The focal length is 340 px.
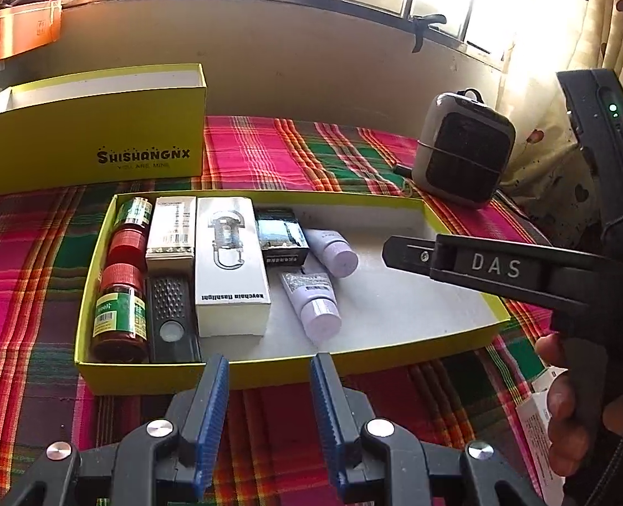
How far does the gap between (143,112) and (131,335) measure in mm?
215

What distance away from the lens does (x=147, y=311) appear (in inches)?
6.69

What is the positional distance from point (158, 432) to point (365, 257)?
0.761 ft

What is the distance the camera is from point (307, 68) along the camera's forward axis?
21.97 inches

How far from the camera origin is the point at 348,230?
0.305 metres

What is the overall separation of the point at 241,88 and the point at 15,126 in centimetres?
41.3

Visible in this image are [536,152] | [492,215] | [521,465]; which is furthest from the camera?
[536,152]

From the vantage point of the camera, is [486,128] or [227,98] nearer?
[486,128]

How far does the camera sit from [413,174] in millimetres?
411

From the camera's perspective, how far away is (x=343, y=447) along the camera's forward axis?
72 millimetres

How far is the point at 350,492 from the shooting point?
0.210 feet

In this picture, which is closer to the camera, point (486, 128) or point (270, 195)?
point (270, 195)

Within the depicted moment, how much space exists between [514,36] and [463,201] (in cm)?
44.6

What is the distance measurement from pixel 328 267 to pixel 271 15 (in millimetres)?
498

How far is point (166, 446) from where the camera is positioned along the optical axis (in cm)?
6.5

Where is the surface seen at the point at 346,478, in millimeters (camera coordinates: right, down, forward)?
(10, 52, 66)

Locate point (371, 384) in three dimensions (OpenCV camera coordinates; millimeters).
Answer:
(38, 79, 195)

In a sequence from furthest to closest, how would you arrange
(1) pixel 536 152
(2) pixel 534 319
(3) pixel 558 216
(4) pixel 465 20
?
(3) pixel 558 216
(1) pixel 536 152
(4) pixel 465 20
(2) pixel 534 319

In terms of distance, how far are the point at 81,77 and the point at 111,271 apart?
326 mm

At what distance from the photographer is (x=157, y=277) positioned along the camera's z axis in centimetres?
18.7

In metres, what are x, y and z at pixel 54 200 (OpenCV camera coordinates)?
(-0.244, -0.056, 0.257)

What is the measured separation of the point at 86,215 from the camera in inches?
9.84
